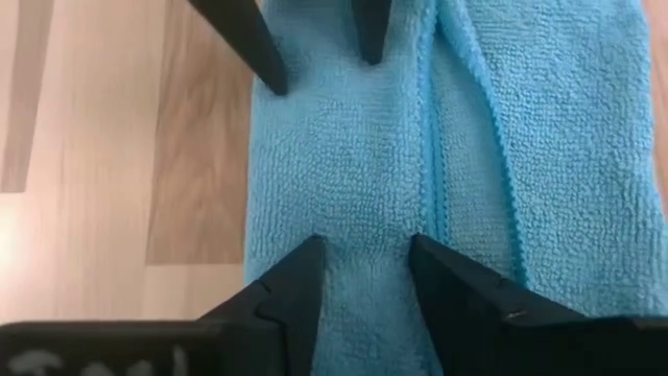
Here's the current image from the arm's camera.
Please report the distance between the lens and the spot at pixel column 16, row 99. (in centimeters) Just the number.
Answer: 12
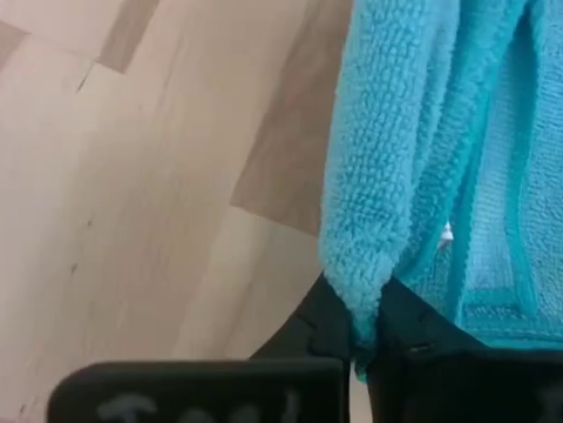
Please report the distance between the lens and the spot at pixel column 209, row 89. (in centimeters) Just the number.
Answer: 12
